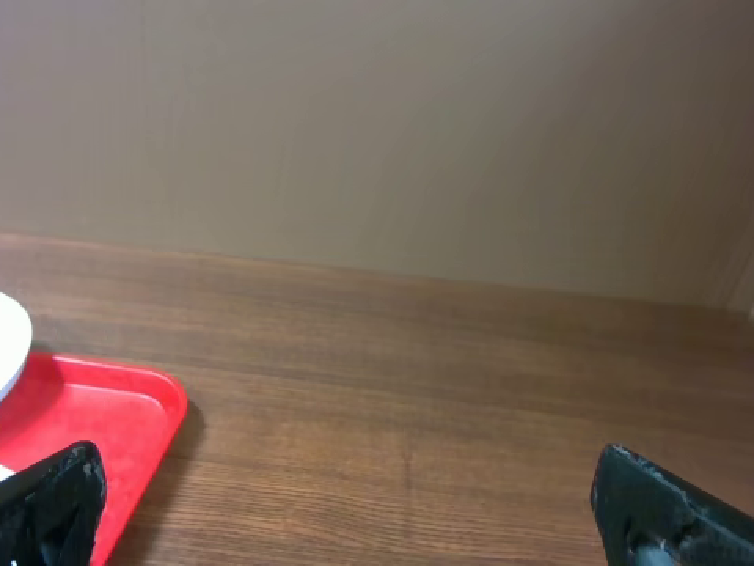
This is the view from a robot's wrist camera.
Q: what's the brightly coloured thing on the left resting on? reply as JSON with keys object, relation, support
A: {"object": "red tray", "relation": "on", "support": "brown wood-grain surface"}
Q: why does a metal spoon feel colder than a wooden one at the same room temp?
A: Metal conducts heat away from your hand faster than wood does.
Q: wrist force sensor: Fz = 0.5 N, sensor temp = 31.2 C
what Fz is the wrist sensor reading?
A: 0.5 N
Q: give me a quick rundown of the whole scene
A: A mostly empty brown wood-grain surface sits in front of a plain beige-grey backdrop. A red tray is partly in view on the left, with a rounded white object cut off at the frame edge and a bit of something white below it. Two black gripper fingers show at the bottom corners.
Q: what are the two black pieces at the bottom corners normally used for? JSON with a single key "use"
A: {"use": "gripping and holding objects"}
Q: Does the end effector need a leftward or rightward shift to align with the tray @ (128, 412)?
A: left
